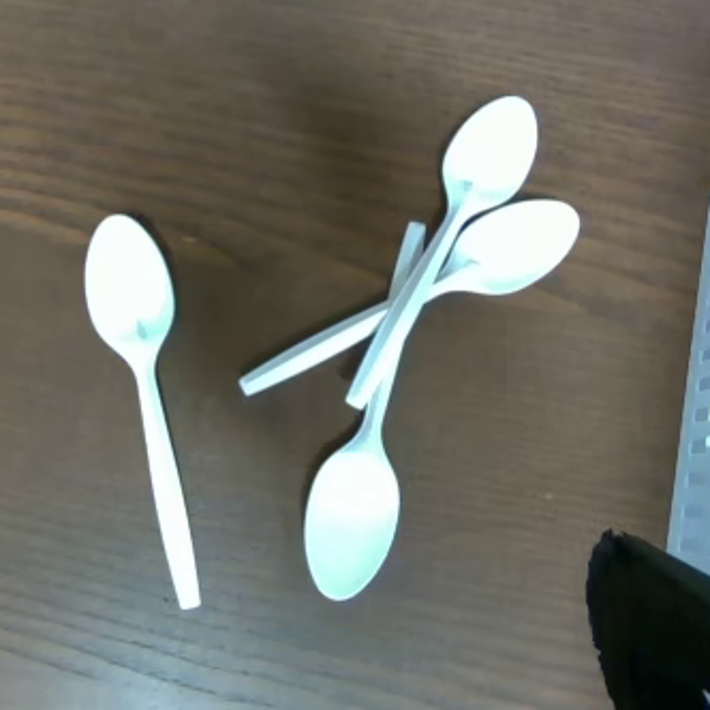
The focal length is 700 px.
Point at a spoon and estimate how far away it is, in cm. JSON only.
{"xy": [129, 289], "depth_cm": 30.2}
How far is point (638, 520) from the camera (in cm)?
29.3
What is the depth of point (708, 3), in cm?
35.1
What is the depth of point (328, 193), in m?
0.325
